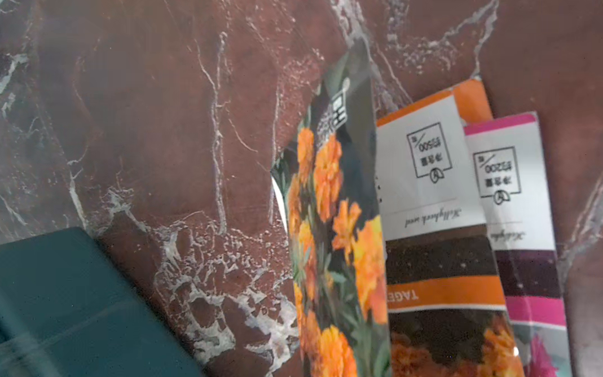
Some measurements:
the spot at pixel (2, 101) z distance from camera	16.0 in
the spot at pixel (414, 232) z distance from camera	5.4 in
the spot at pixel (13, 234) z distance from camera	18.2 in
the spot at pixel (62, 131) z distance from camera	13.5 in
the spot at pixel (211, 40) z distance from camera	8.6 in
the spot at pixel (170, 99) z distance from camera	9.8 in
